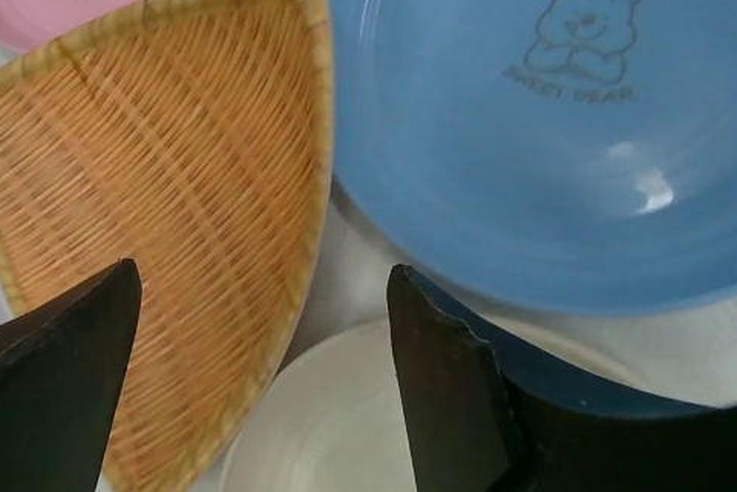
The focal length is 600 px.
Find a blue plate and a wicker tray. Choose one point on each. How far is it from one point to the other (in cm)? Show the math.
Blue plate: pixel (563, 65), depth ~ 21.7 cm
Wicker tray: pixel (164, 187), depth ~ 28.7 cm
Difference across the image ~ 16.4 cm
Depth difference = 28.7 - 21.7 = 7.0 cm
Distance = sqrt(difference across the image**2 + depth difference**2) = sqrt(16.4**2 + 7.0**2) = 17.8 cm
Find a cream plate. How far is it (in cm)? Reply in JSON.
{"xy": [333, 478], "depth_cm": 25.0}
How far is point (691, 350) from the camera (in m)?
0.196
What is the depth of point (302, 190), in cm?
23.2
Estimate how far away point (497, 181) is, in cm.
22.6
